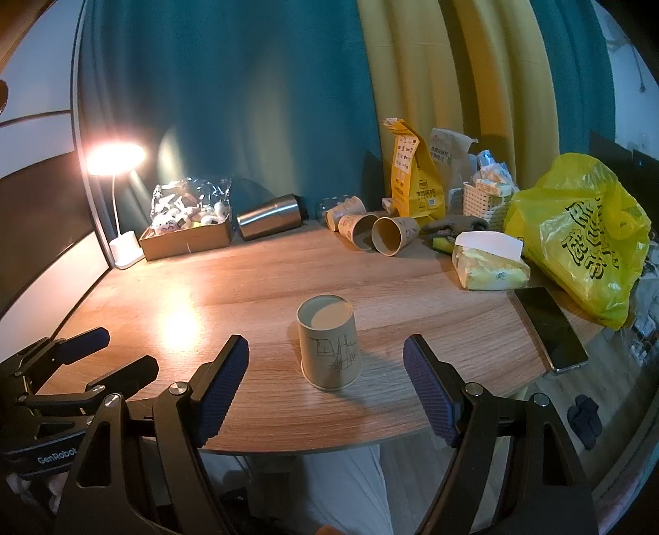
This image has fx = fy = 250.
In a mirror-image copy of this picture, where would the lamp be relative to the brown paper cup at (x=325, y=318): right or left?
right

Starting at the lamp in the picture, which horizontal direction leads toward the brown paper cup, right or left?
right

